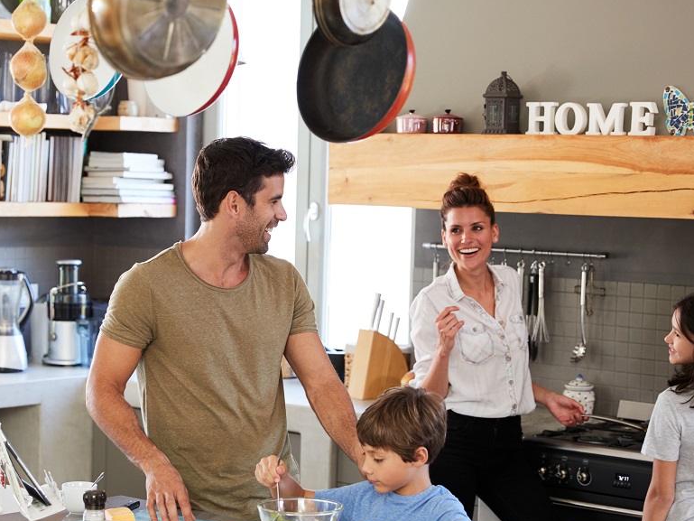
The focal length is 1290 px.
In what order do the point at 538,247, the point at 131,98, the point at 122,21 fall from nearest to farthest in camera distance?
1. the point at 122,21
2. the point at 538,247
3. the point at 131,98

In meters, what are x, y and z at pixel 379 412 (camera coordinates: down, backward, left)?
(0.31, -2.60, -0.07)

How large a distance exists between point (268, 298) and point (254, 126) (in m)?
2.52

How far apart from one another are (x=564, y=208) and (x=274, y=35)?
1807 mm

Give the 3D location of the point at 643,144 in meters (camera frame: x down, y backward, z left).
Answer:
(-0.35, -3.94, -0.90)

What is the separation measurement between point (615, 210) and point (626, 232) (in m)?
0.43

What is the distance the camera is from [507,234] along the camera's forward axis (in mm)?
4675

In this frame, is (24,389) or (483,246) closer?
(483,246)

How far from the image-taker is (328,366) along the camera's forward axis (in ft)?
10.3

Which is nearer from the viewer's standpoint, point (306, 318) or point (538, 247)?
point (306, 318)

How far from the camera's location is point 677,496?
3.44 meters

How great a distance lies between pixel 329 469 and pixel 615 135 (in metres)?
1.47

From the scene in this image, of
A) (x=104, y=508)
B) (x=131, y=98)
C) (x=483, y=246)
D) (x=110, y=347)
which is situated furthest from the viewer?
(x=131, y=98)

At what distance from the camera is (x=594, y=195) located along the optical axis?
4048 millimetres

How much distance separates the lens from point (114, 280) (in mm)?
5750

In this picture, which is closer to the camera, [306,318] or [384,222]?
[306,318]

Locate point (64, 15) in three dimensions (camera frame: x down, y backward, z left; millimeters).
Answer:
(-482, -2530, 556)

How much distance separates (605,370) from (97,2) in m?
3.09

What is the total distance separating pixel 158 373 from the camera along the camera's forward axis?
3.05 metres

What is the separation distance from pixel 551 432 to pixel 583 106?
1.05 metres

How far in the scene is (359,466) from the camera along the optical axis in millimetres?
2669

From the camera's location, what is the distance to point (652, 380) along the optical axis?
435cm

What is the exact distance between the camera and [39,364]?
17.1 ft
